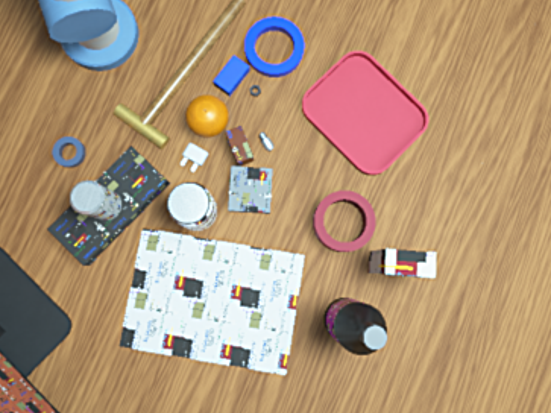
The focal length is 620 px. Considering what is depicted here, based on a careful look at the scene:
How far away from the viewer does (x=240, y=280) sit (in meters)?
1.129

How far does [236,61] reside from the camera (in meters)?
1.137

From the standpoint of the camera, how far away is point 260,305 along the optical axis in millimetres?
1125

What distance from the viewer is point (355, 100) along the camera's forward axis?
116.3 cm

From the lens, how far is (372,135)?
45.54 inches

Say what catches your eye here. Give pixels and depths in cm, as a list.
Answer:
- jar (192, 207): 99.6 cm
- bottle (355, 325): 89.5 cm
- can (94, 201): 96.3 cm
- block (231, 75): 113.5 cm

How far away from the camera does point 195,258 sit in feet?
3.710

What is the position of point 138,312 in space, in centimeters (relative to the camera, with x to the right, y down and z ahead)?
(-24.2, 18.5, 112.0)

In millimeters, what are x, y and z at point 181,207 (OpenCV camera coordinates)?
(-150, 0, 996)

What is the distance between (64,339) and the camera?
111.0 cm

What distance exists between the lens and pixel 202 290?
1126 mm
